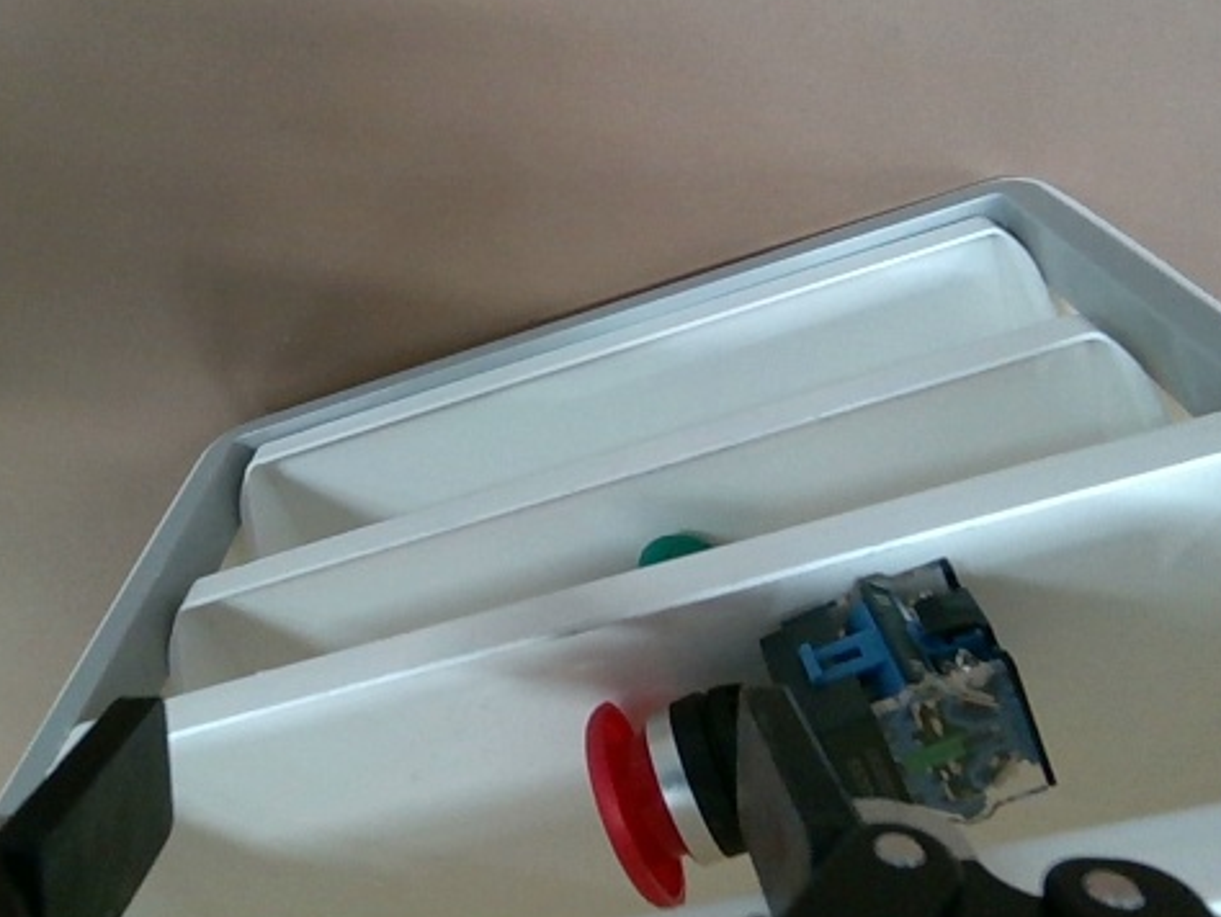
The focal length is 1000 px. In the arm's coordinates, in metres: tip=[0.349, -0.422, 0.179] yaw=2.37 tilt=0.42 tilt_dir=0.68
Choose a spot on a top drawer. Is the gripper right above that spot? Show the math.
Top drawer: pixel (464, 701)
Going straight down, the gripper lands at: (515, 261)
Error right in the picture ≈ -0.002 m
Error up in the picture ≈ -0.025 m
Picture right, in the arm's axes = (cos(yaw), sin(yaw)) = (cos(2.37), sin(2.37)) = (-0.717, 0.697)
Picture up, in the arm's axes = (-sin(yaw), cos(yaw)) = (-0.697, -0.717)
Move = error right × picture right + error up × picture up = -0.002 × (-0.717, 0.697) + (-0.025) × (-0.697, -0.717) = (0.019, 0.017) m
New position = tip + move = (0.349, -0.422) + (0.019, 0.017) = (0.368, -0.405) m
Distance to move = √(0.019² + 0.017²) = 0.025 m
Lined up (within 0.02 m)? 0.025 ≥ 0.02, so no
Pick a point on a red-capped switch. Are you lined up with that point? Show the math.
Red-capped switch: pixel (647, 807)
Going straight down, the gripper lands at: (515, 261)
Error right in the picture ≈ 0.032 m
Error up in the picture ≈ -0.020 m
Picture right, in the arm's axes = (cos(yaw), sin(yaw)) = (cos(2.37), sin(2.37)) = (-0.717, 0.697)
Picture up, in the arm's axes = (-sin(yaw), cos(yaw)) = (-0.697, -0.717)
Move = error right × picture right + error up × picture up = 0.032 × (-0.717, 0.697) + (-0.020) × (-0.697, -0.717) = (-0.009, 0.037) m
New position = tip + move = (0.349, -0.422) + (-0.009, 0.037) = (0.340, -0.385) m
Distance to move = √((-0.009)² + 0.037²) = 0.038 m
Lined up (within 0.02 m)? 0.038 ≥ 0.02, so no
